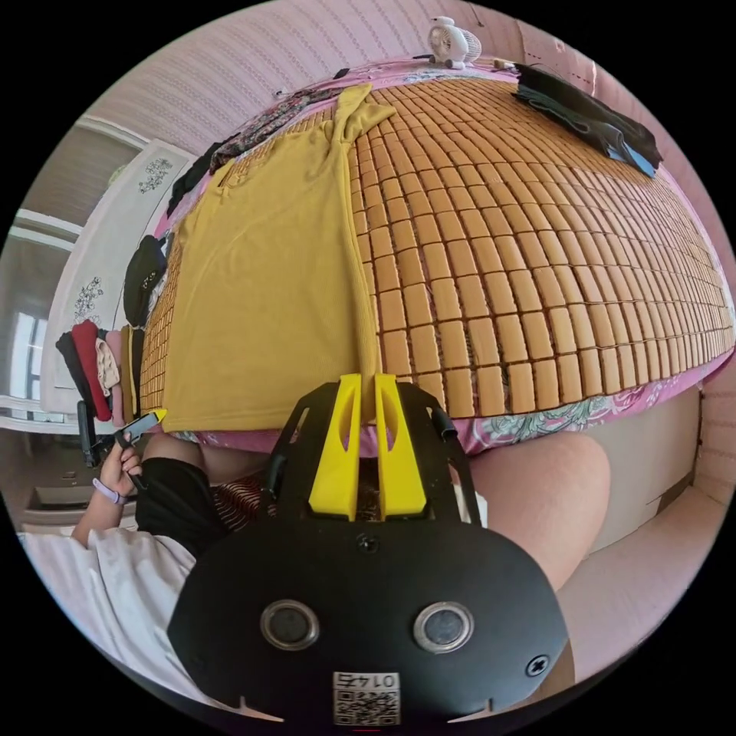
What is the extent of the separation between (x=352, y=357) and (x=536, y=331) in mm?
140

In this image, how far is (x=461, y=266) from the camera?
0.492 ft

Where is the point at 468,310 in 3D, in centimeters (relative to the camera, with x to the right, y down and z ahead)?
(7.3, -4.9, 14.6)

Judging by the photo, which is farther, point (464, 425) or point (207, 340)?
point (207, 340)

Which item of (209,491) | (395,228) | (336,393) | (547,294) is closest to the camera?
(336,393)

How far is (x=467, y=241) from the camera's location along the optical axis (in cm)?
15.0

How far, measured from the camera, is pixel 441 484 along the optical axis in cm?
6.3

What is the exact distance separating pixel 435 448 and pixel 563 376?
0.128 metres

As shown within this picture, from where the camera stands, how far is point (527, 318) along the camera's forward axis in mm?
131

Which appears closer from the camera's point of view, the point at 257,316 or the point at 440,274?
the point at 440,274

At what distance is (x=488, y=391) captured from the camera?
139 mm

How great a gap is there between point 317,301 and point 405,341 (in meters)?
0.080

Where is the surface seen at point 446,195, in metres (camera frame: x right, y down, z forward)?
(0.073, -0.173, 0.157)

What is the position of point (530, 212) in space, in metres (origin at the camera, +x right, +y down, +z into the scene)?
(0.147, -0.149, 0.128)

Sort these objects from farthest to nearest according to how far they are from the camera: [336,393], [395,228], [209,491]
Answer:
1. [209,491]
2. [395,228]
3. [336,393]

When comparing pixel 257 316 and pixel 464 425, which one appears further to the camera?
pixel 257 316

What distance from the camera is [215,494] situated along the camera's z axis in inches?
11.34

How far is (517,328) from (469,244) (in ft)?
0.264

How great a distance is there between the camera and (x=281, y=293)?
184mm

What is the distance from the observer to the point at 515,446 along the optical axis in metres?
0.150

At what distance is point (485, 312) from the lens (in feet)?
0.466

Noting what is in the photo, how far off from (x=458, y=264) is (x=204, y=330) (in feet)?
0.909

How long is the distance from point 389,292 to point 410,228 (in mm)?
68
